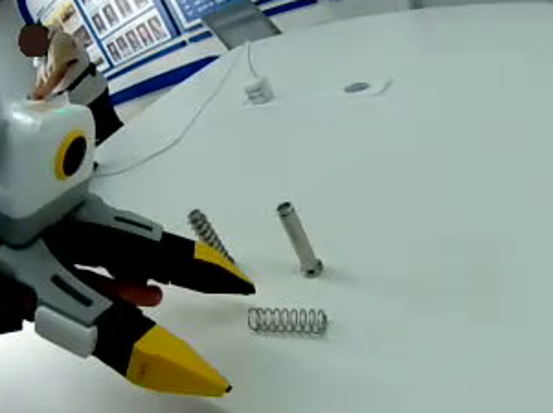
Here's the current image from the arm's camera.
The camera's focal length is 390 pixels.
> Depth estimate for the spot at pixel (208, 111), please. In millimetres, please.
The camera is 723 mm from the spot at pixel (208, 111).
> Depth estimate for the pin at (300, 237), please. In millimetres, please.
The camera is 254 mm from the pin at (300, 237).
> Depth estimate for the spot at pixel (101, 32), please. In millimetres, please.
The camera is 3251 mm from the spot at pixel (101, 32).
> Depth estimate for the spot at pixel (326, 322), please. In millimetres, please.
The camera is 228 mm from the spot at pixel (326, 322).
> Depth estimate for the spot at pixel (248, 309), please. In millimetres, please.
The camera is 265 mm from the spot at pixel (248, 309).
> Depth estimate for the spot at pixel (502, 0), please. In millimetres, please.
The camera is 769 mm from the spot at pixel (502, 0).
